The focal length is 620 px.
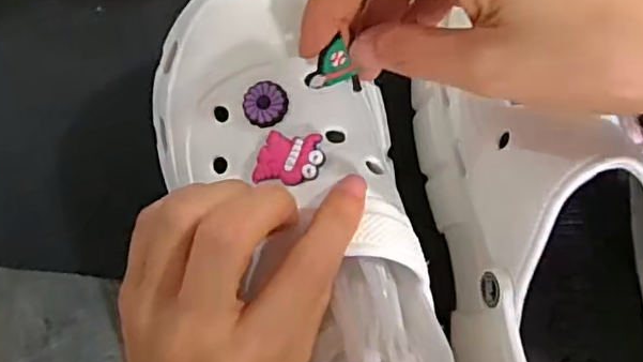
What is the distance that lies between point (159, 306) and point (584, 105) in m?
0.16

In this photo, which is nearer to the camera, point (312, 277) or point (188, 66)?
point (312, 277)

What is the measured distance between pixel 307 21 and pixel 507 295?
0.14m

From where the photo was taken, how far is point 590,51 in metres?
0.19

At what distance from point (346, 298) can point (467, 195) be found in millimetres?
86

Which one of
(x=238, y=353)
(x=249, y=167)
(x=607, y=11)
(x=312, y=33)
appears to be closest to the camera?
(x=607, y=11)

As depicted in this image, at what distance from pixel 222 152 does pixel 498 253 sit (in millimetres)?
129

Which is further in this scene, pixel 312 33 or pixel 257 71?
pixel 257 71

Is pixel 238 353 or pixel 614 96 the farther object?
pixel 238 353

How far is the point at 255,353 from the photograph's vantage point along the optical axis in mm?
218

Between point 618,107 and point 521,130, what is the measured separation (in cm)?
7.1

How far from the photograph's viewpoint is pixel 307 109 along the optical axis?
264mm

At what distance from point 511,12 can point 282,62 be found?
103 millimetres

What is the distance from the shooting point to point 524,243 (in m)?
0.27

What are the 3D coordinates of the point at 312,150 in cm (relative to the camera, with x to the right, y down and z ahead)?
(-0.4, -1.3, 25.5)

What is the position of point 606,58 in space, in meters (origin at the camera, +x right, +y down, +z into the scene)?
(0.086, -0.037, 0.192)

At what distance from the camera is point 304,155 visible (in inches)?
10.06

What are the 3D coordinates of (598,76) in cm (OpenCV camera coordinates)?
(8.5, -3.2, 19.4)

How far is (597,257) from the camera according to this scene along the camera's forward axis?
30.8 cm

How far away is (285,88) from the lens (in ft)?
0.87

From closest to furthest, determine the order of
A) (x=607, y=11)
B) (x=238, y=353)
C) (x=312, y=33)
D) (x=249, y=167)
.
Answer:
(x=607, y=11), (x=238, y=353), (x=312, y=33), (x=249, y=167)

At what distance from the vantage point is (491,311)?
276mm

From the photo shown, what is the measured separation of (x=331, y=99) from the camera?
0.27 meters
